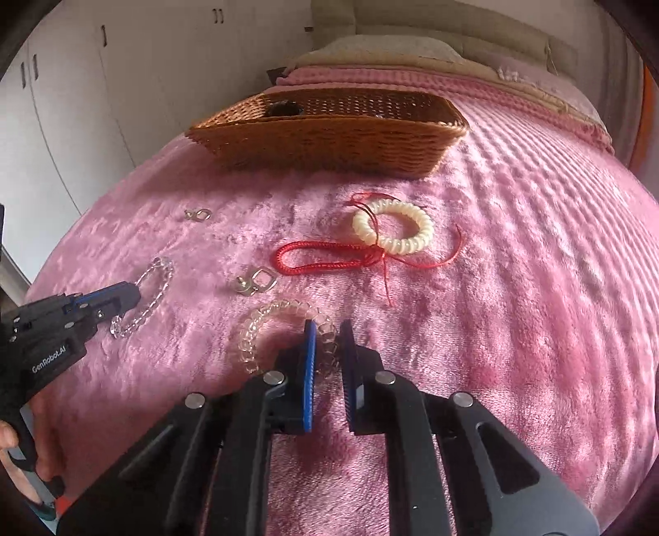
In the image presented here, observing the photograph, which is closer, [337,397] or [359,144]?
[337,397]

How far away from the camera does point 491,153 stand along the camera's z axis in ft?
0.866

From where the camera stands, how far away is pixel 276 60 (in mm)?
1461

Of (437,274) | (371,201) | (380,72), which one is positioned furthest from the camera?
(380,72)

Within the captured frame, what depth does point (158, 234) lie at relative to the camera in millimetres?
194

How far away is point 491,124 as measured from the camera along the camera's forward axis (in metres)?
0.377

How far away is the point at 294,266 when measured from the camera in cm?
15.6

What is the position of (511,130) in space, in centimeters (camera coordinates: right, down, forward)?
(38.0, -28.6, 36.7)

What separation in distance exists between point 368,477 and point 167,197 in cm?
30.7

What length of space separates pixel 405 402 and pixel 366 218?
0.130 metres

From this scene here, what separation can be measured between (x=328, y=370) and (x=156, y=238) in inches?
7.45

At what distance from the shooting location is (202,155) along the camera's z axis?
31.3 centimetres

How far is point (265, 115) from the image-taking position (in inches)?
10.26

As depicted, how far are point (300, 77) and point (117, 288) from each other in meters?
1.013

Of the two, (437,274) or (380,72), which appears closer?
(437,274)

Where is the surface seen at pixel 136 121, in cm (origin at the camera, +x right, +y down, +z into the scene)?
(-88.1, -67.7, 76.6)

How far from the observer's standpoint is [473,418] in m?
0.055

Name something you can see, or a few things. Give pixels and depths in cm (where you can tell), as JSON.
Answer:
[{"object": "red cord", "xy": [325, 257]}, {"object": "cream spiral ring", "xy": [394, 233]}, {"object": "small silver clasp", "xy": [255, 281], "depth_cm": 14.8}, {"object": "see-through spiral hair tie", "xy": [285, 330]}, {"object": "wicker basket", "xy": [329, 140], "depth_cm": 19.5}]
